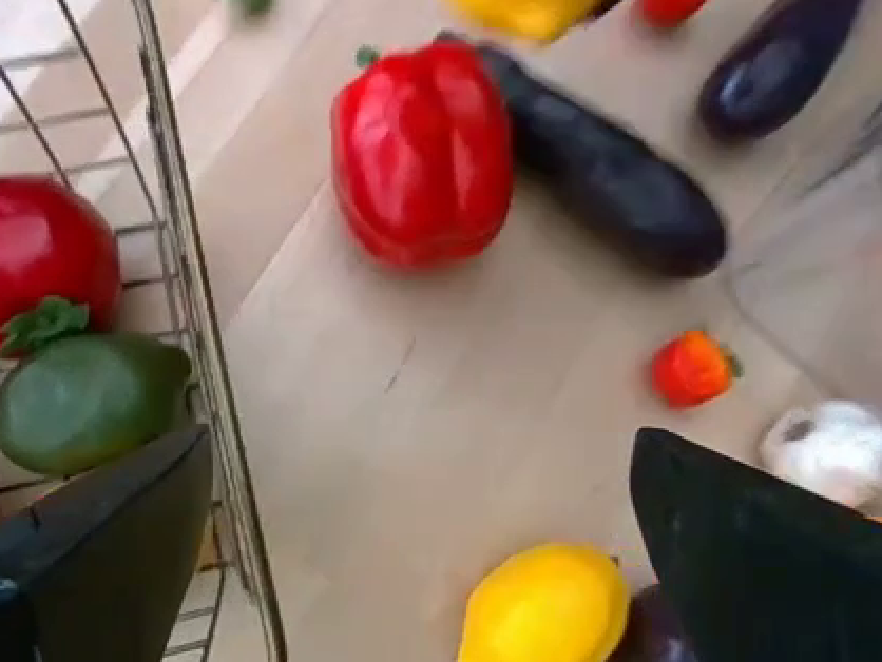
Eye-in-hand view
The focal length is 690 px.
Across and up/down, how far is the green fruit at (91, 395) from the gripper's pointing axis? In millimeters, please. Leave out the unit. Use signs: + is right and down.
(-105, +45)
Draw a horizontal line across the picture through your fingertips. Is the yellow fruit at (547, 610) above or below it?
below
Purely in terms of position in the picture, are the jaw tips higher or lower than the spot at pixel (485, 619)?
higher
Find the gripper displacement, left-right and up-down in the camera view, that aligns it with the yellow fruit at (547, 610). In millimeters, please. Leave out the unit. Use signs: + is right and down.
(+58, +115)
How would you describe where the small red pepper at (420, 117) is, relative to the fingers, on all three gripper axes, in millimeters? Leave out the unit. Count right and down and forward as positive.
(+13, -49, +163)
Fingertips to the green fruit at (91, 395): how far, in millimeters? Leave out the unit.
171
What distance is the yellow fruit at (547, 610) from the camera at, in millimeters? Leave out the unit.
241
